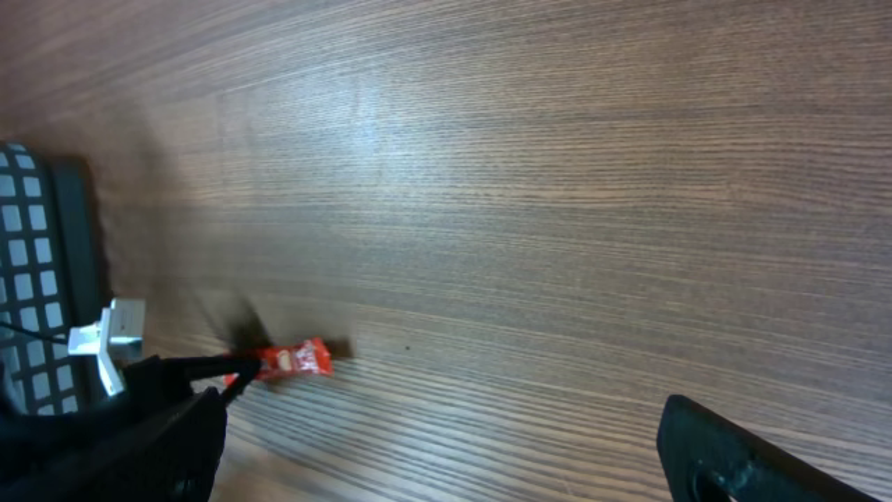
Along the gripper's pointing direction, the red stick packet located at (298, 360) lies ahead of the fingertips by 24.3 centimetres.
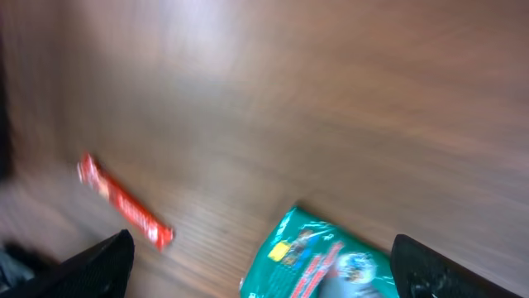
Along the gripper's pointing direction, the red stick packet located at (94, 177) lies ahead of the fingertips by 23.4 centimetres.
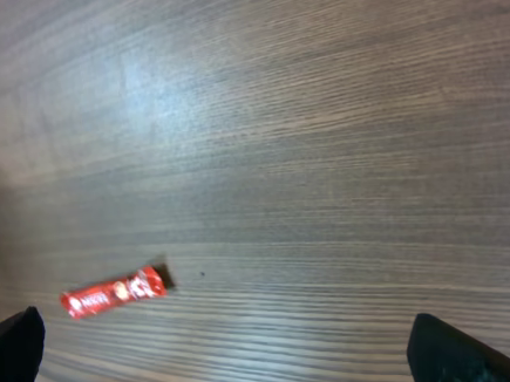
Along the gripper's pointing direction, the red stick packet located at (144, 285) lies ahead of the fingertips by 22.4 centimetres.
